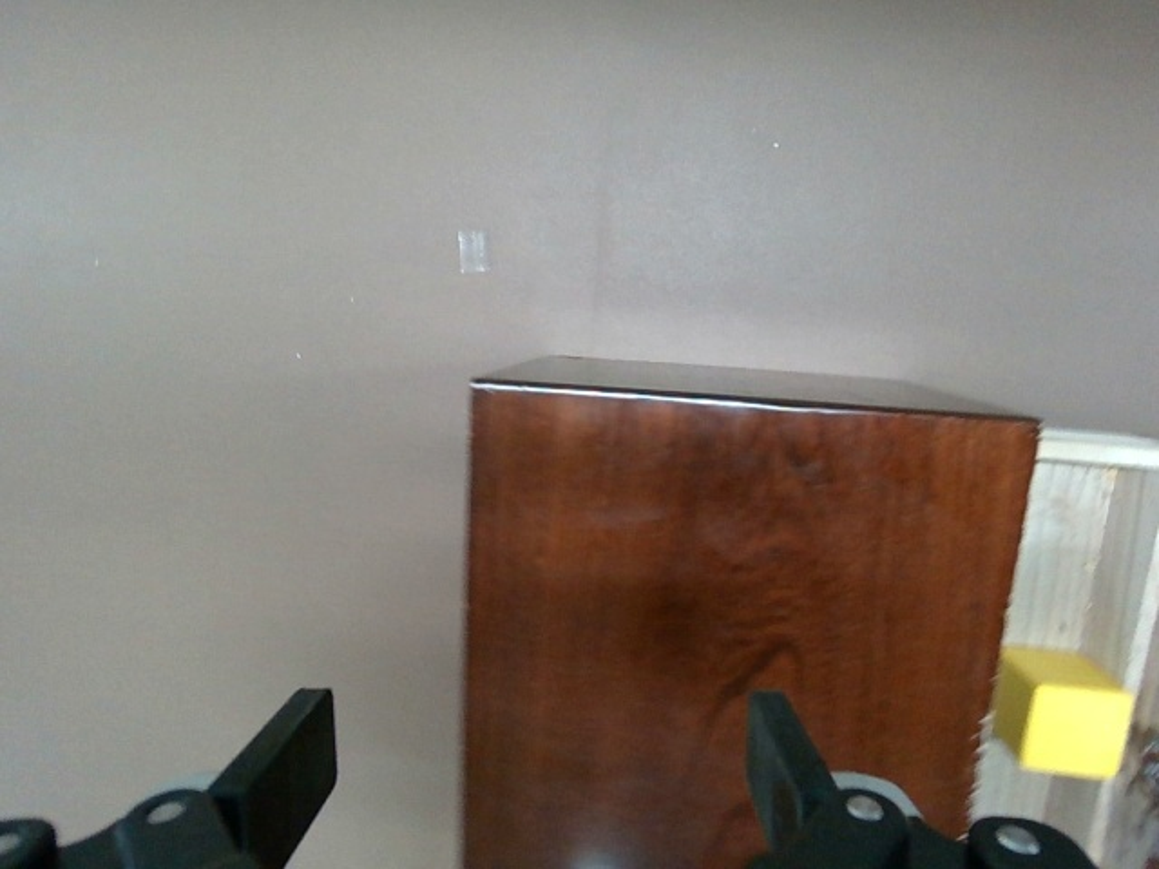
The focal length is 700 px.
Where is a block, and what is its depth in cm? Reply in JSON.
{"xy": [1060, 712], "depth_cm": 36.6}
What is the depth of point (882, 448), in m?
0.312
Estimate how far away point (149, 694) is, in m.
0.624
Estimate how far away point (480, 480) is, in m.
0.336
